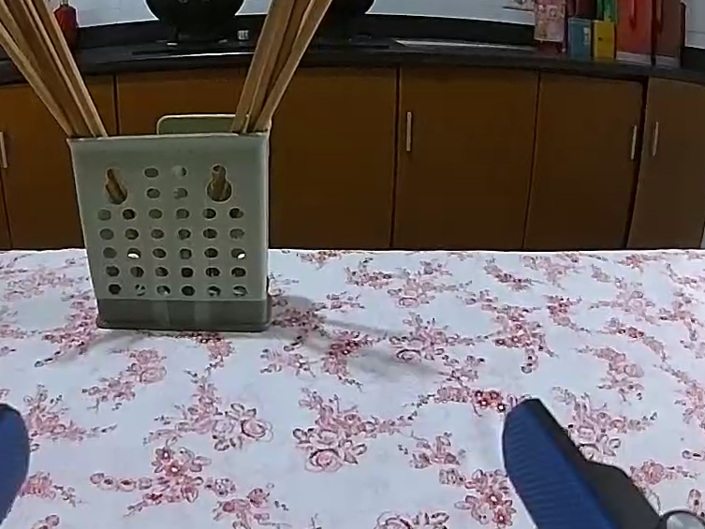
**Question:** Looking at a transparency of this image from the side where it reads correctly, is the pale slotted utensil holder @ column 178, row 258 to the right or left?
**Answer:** left

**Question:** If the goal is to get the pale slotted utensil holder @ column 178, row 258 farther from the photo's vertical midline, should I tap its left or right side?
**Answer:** right

